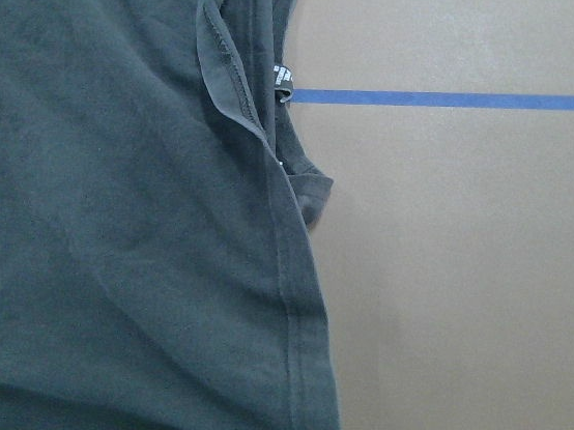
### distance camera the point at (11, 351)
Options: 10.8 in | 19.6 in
10.8 in

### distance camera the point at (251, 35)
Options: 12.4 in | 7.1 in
12.4 in

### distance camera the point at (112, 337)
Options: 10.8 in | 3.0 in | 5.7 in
10.8 in

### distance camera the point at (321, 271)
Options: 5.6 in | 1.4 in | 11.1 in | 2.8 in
11.1 in

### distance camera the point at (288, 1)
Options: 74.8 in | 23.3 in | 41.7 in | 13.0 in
13.0 in

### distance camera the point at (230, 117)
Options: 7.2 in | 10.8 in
10.8 in

